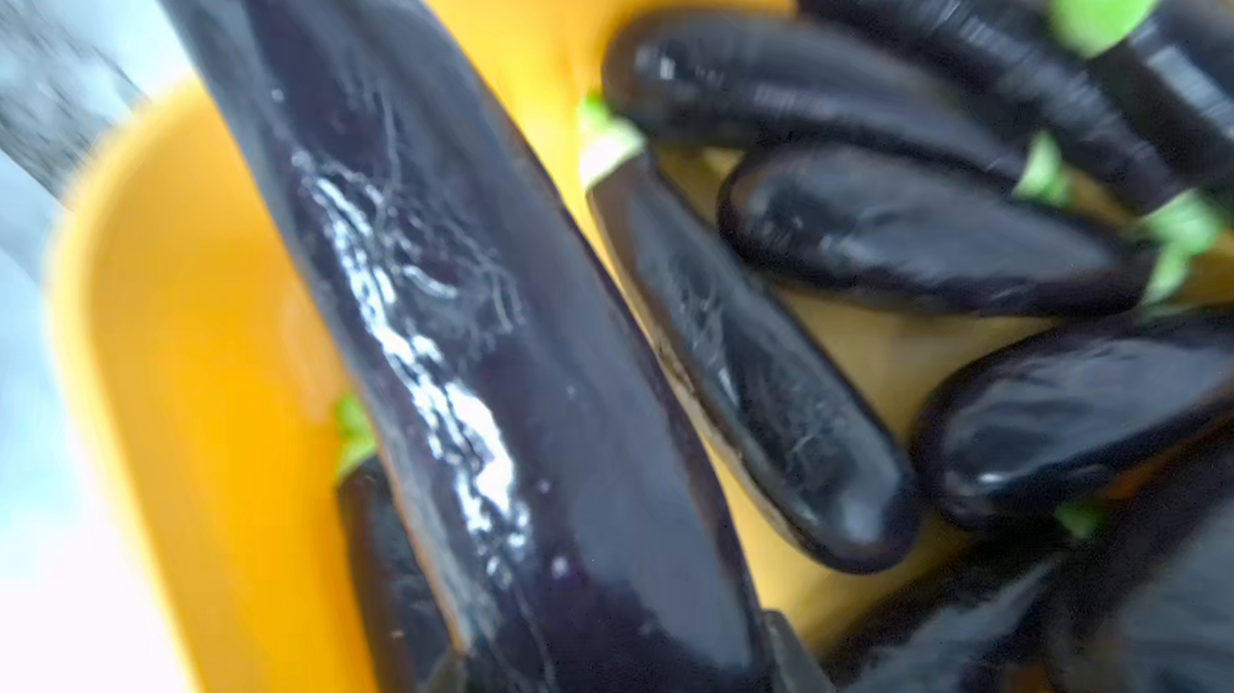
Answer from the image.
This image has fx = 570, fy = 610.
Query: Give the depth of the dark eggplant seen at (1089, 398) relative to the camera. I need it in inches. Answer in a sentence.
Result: The distance from the camera to the dark eggplant seen at (1089, 398) is 5.9 inches.
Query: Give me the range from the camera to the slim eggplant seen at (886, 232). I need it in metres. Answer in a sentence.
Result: From where the picture was taken, the slim eggplant seen at (886, 232) is about 0.163 metres away.
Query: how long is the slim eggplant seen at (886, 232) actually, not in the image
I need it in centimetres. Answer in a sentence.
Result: The true length of the slim eggplant seen at (886, 232), not its pixel size, is 13.5 centimetres.
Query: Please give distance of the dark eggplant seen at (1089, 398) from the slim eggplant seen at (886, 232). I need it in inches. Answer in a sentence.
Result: The dark eggplant seen at (1089, 398) and the slim eggplant seen at (886, 232) are 2.6 inches apart.
